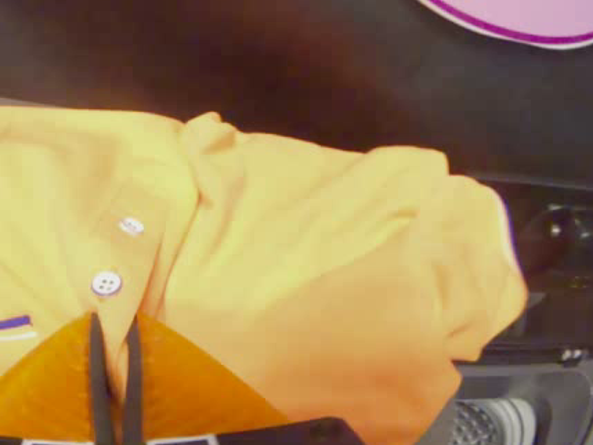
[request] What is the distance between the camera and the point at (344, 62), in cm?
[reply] 26.7 centimeters
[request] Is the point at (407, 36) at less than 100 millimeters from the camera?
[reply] No
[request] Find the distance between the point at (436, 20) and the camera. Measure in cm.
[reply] 23.8 centimeters
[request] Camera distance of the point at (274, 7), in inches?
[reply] 9.5 inches
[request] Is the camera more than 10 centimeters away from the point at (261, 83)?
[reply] Yes
